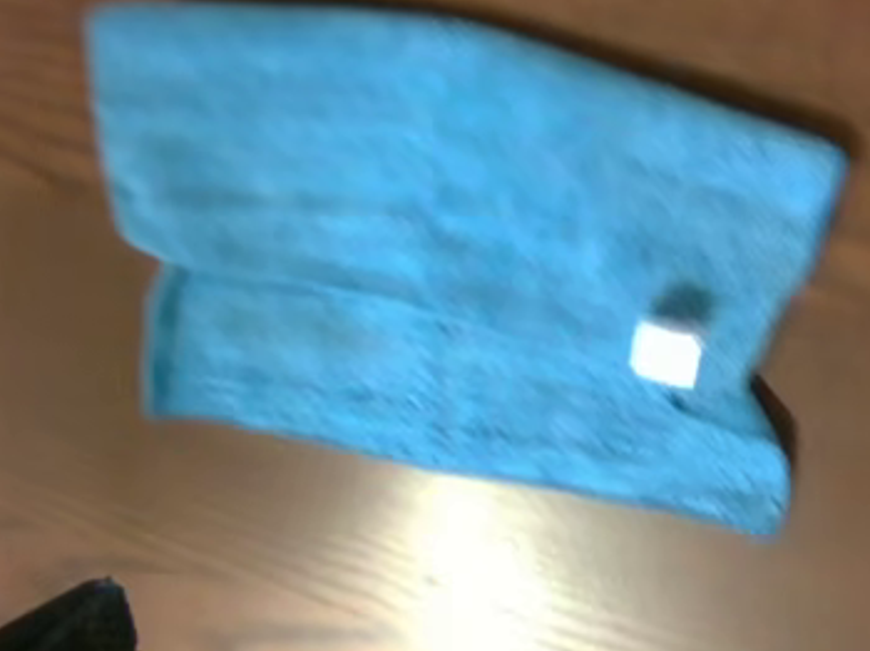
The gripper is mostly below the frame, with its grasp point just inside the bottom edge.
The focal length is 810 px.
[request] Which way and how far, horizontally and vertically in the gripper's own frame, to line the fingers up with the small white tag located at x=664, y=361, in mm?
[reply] 56 millimetres right and 56 millimetres down.
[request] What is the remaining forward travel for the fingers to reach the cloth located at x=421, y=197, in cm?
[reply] About 24.5 centimetres.
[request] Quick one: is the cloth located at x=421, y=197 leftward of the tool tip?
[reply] Yes.
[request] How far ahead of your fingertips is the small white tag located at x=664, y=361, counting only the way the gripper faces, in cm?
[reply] About 19.1 centimetres.
